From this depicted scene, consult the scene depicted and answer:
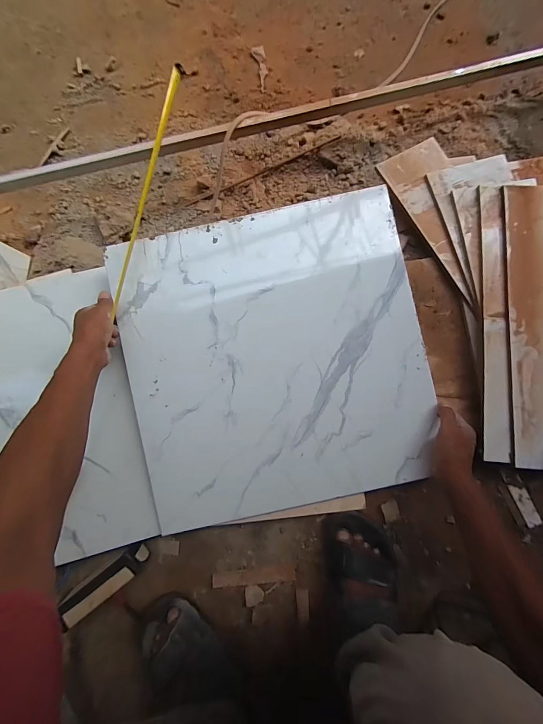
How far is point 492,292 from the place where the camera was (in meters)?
0.545

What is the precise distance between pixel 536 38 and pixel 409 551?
1.353 metres

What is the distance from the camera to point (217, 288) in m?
0.518

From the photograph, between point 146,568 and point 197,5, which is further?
point 197,5

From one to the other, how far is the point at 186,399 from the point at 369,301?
350mm

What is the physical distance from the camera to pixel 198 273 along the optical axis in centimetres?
51.9

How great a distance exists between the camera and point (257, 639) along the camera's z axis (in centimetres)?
51.9

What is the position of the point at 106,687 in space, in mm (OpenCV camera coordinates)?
(-285, 563, 528)

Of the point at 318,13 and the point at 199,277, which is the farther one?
the point at 318,13

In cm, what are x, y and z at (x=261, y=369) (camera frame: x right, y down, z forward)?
(-1.8, 1.2, 51.5)

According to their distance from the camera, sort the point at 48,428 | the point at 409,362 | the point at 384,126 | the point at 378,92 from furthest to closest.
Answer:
the point at 384,126
the point at 378,92
the point at 409,362
the point at 48,428

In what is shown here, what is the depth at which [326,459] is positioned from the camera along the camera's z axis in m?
0.507

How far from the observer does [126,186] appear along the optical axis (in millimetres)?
787

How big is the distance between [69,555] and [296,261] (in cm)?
61.0

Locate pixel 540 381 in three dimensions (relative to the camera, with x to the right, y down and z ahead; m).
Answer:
(0.448, 0.032, 0.510)

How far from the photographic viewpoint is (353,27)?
849 mm

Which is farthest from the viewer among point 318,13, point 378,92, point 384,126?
point 318,13

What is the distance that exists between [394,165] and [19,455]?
764 mm

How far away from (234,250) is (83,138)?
680mm

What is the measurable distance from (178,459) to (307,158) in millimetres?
728

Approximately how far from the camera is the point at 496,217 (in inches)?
22.15

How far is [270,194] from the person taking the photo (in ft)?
2.388

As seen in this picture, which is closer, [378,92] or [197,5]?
[378,92]
